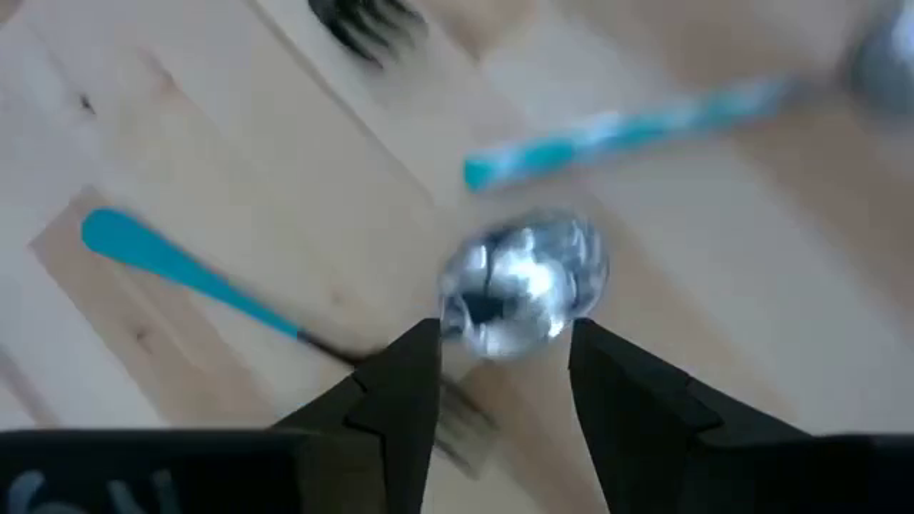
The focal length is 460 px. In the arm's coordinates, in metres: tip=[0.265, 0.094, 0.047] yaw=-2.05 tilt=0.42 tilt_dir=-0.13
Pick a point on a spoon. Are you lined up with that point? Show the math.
Spoon: at (521, 279)
Spot straight below the gripper: (516, 321)
Error right in the picture ≈ 0.001 m
Error up in the picture ≈ 0.013 m
Picture right, in the arm's axes = (cos(yaw), sin(yaw)) = (cos(-2.05), sin(-2.05)) = (-0.461, -0.887)
Picture up, in the arm's axes = (-sin(yaw), cos(yaw)) = (0.887, -0.461)
Move = error right * picture right + error up * picture up = 0.001 * (-0.461, -0.887) + 0.013 * (0.887, -0.461) = (0.011, -0.007) m
New position = tip + move = (0.265, 0.094) + (0.011, -0.007) = (0.276, 0.087) m
Distance to move = sqrt(0.011^2 + (-0.007)^2) = 0.013 m
Lined up (within 0.02 m)? 0.013 < 0.02, so yes
